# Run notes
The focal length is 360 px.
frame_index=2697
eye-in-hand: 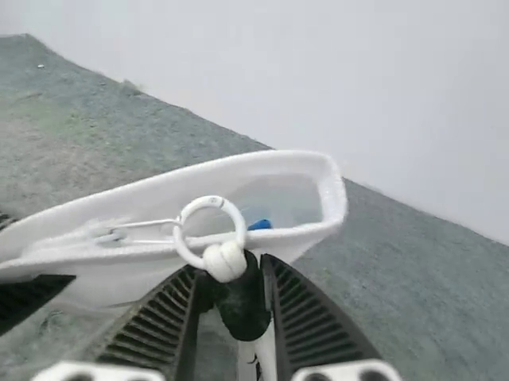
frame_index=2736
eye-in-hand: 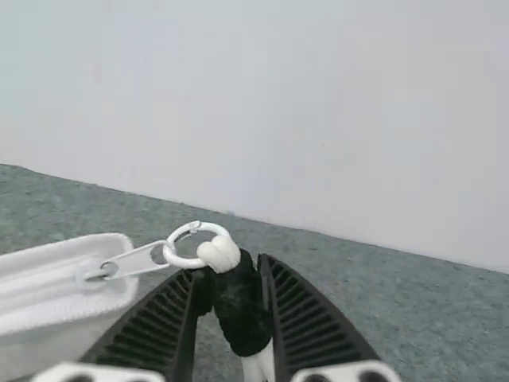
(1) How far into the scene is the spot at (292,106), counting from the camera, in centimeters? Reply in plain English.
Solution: Looks like 39.2 cm.
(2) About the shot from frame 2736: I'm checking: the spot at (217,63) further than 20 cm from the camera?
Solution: Yes.
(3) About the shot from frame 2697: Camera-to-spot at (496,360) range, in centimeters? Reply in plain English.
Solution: 29.7 cm from the camera.
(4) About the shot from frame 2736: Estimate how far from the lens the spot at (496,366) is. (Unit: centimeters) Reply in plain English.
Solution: Roughly 34.1 cm.
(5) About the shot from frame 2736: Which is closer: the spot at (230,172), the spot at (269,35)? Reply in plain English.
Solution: Closer: the spot at (269,35)
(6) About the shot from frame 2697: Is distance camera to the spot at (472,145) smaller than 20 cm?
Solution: No.
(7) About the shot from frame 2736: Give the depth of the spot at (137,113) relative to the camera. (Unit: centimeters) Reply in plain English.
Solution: About 42.2 cm from the camera.
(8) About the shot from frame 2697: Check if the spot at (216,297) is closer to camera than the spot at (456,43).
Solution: Yes.
